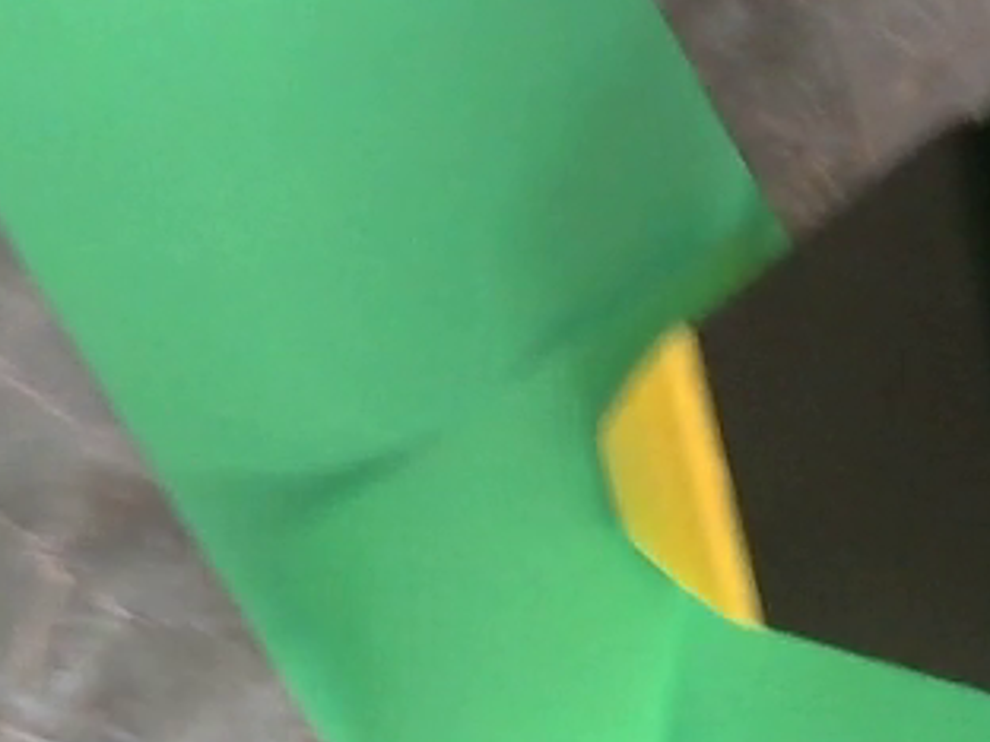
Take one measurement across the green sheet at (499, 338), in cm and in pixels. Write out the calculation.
Actual span ≈ 9.3 cm
Edge pixels: (195, 528), (749, 183)
Apparent span = √((749 − 195)² + (528 − 183)²) = 653 px
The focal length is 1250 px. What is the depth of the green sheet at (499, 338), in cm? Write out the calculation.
Depth = focal length × actual span / apparent span = 1250 × 9.3 / 653 = 17.8 cm
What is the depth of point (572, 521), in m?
0.18
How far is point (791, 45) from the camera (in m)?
0.19
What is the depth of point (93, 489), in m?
0.16
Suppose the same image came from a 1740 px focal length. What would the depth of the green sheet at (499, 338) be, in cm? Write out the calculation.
Depth = focal length × actual span / apparent span = 1740 × 9.3 / 653 = 24.8 cm
